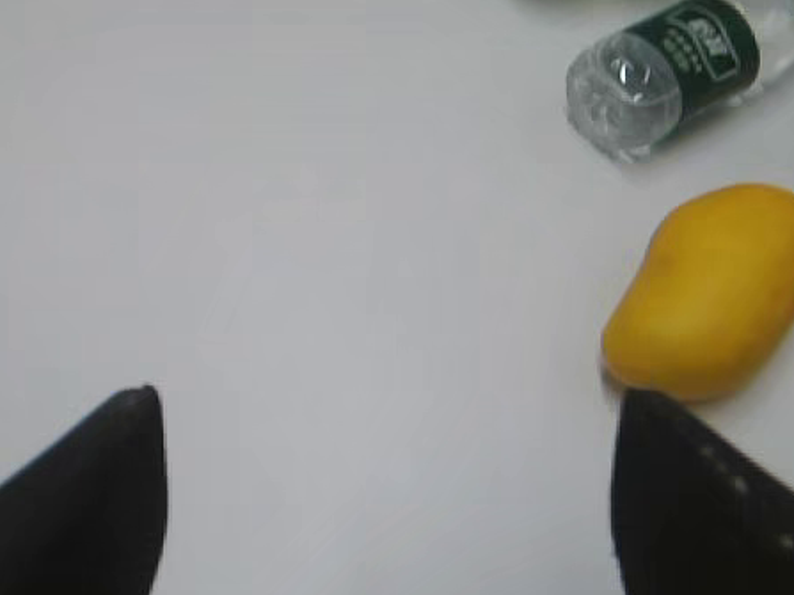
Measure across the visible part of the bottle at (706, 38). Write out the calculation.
Actual size ≈ 5.3 cm
Endpoints: (683, 0), (738, 93)
Size in the image = √((738 - 683)² + (93 - 0)²) = 108 px
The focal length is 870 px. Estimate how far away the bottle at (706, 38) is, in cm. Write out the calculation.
Depth = focal length · actual size / size in the image = 870 · 5.3 / 108 = 42.7 cm
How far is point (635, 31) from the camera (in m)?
0.427
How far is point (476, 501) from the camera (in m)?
0.343
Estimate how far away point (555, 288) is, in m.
0.401
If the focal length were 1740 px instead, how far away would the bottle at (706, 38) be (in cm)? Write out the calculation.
Depth = focal length · actual size / size in the image = 1740 · 5.3 / 108 = 85.4 cm
